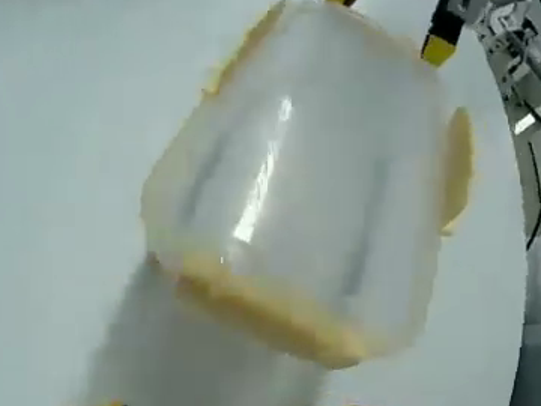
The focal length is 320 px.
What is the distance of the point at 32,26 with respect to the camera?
198 millimetres

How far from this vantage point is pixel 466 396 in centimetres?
16.7

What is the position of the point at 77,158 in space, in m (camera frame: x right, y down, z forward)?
(-0.110, -0.030, 0.160)

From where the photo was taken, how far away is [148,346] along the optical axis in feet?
0.431

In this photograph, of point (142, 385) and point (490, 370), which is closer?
point (142, 385)

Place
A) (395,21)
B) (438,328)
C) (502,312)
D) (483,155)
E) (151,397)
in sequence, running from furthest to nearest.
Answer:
(395,21)
(483,155)
(502,312)
(438,328)
(151,397)

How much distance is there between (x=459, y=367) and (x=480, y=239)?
0.107 m

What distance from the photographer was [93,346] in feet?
0.405

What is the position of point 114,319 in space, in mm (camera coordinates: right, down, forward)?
(-75, 54, 132)

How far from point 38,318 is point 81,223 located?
55 mm

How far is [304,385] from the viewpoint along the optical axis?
0.144m

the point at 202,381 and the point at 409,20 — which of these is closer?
the point at 202,381

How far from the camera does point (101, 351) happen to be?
12.4cm

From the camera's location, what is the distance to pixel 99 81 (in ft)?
0.608

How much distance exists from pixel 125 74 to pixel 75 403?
20.5 cm

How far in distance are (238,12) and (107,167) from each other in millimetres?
189

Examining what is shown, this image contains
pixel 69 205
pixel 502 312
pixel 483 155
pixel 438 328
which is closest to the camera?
pixel 69 205

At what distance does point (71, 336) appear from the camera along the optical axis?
12.2cm

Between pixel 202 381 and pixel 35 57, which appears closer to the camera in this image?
pixel 202 381

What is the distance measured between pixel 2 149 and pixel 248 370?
0.663ft

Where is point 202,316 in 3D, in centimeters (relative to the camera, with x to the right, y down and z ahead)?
(-3.3, 5.5, 14.5)

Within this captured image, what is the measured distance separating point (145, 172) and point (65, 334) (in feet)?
0.317

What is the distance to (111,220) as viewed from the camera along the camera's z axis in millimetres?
151
